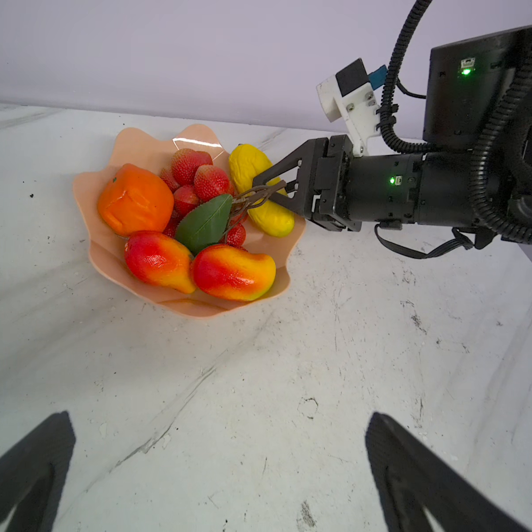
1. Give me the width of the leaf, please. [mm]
Just about 37 mm.
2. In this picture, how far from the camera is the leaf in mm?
The depth is 301 mm.
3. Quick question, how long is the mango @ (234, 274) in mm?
It's 80 mm long.
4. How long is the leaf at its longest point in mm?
64 mm or so.
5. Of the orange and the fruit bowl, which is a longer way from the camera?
the fruit bowl
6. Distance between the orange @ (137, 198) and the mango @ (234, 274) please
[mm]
Approximately 116 mm.
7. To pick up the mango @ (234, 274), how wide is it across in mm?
47 mm or so.
